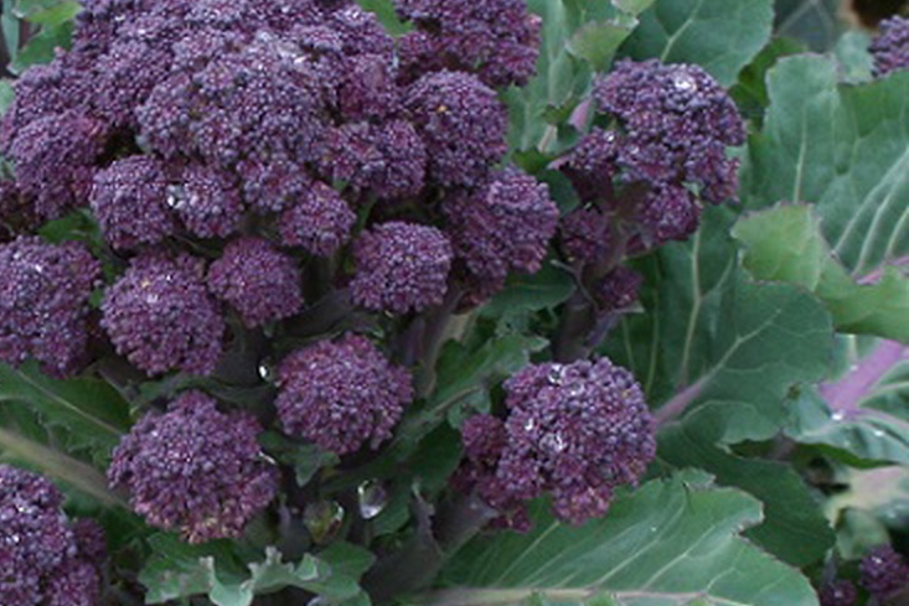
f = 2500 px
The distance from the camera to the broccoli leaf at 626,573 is 60.3 centimeters.
